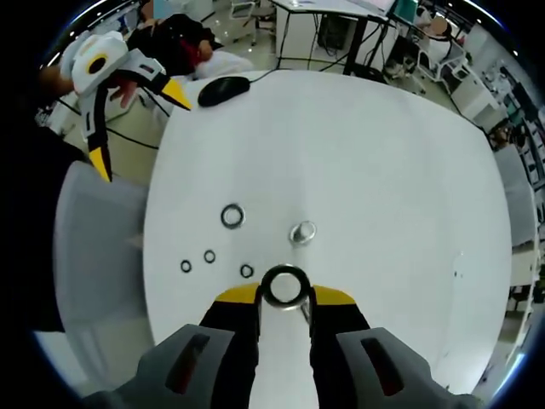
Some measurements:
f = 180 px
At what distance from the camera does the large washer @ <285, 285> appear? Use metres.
0.22 m.

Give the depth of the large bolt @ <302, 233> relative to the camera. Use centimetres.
22 cm.

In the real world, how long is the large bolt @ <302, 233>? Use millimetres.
38 mm.

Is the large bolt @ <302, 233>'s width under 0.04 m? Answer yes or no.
Yes.

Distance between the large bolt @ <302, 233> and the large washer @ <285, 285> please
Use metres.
0.07 m.

